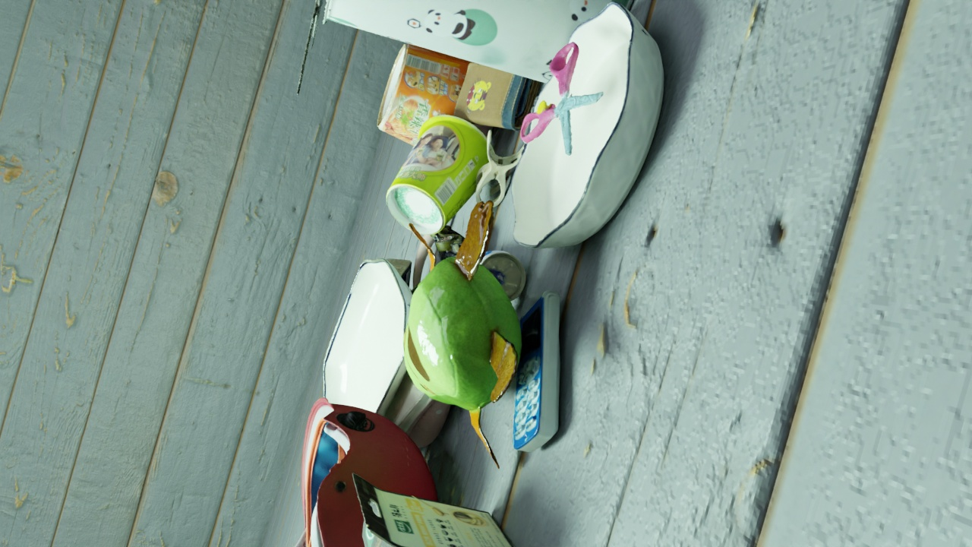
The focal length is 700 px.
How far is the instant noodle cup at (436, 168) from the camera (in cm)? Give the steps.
Edges: (465, 120), (407, 228)
Physical span across the line of sight ≈ 15.2 cm
Apparent span = sqrt((465 - 407)^2 + (228 - 120)^2) = 123 px
Depth = focal length * physical span / apparent span = 700 * 15.2 / 123 = 86.5 cm
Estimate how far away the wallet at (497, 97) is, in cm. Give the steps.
Edges: (461, 88), (530, 109)
Physical span across the line of sight ≈ 8.7 cm
Apparent span = sqrt((530 - 461)^2 + (109 - 88)^2) = 72 px
Depth = focal length * physical span / apparent span = 700 * 8.7 / 72 = 84.6 cm
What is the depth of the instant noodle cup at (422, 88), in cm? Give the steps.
Edges: (434, 52), (406, 143)
Physical span across the line of sight ≈ 13.0 cm
Apparent span = sqrt((434 - 406)^2 + (143 - 52)^2) = 95 px
Depth = focal length * physical span / apparent span = 700 * 13.0 / 95 = 95.8 cm
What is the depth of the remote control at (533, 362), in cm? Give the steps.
Edges: (540, 297), (536, 449)
Physical span across the line of sight ≈ 12.1 cm
Apparent span = sqrt((540 - 536)^2 + (449 - 297)^2) = 152 px
Depth = focal length * physical span / apparent span = 700 * 12.1 / 152 = 55.7 cm
